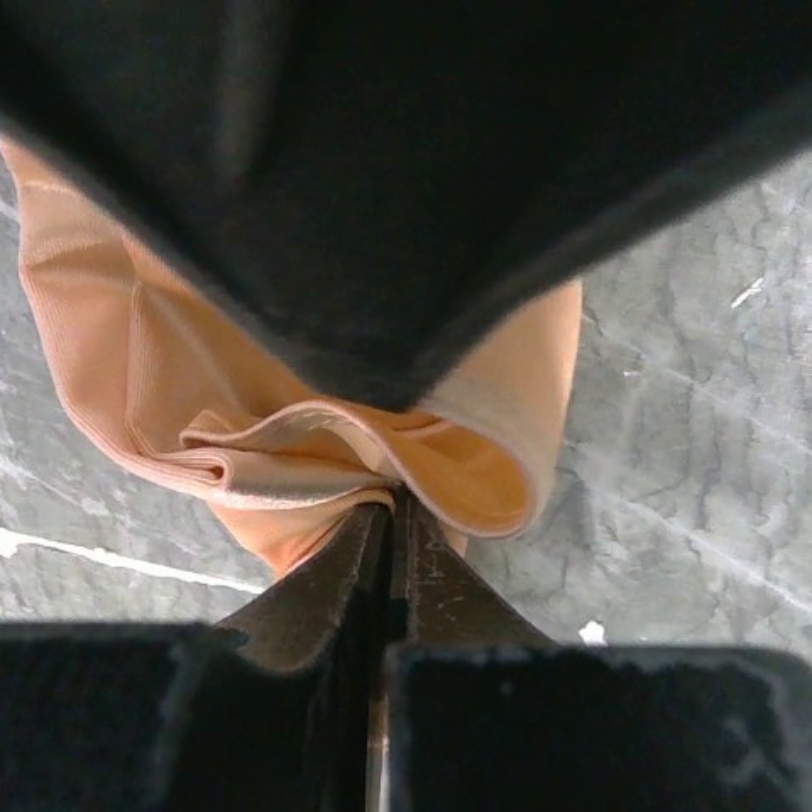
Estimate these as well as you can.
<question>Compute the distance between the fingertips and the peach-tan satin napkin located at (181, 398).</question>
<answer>4.7 cm</answer>
